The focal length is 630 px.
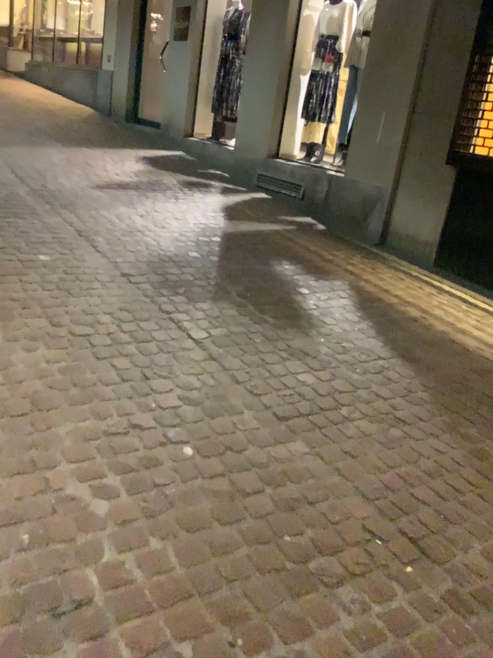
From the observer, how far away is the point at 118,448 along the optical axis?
220 cm

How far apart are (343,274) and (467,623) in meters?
3.04

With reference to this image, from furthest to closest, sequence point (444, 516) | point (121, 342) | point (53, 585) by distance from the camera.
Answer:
point (121, 342)
point (444, 516)
point (53, 585)

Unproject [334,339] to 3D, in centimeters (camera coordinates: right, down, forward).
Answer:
(48, 6, 348)

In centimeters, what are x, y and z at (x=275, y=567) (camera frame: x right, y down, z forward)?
(8, 68, 183)

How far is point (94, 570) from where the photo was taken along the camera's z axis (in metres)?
1.69

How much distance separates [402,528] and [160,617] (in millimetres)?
897

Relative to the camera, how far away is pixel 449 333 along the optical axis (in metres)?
3.89

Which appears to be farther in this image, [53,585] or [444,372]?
[444,372]

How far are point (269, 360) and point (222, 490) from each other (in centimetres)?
107

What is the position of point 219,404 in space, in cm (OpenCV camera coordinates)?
(-11, 31, 261)

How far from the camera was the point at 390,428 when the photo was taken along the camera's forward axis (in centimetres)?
270

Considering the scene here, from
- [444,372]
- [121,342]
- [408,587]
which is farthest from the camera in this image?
[444,372]

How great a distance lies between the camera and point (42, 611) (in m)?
1.54

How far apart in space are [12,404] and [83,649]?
1073mm

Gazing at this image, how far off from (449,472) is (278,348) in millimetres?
1088

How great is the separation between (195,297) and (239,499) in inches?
68.7

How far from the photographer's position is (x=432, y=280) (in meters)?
4.94

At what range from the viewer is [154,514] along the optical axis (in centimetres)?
194

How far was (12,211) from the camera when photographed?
4.45 metres

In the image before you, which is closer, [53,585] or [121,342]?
[53,585]

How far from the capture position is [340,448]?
2.48 m

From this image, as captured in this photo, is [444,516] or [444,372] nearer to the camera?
[444,516]
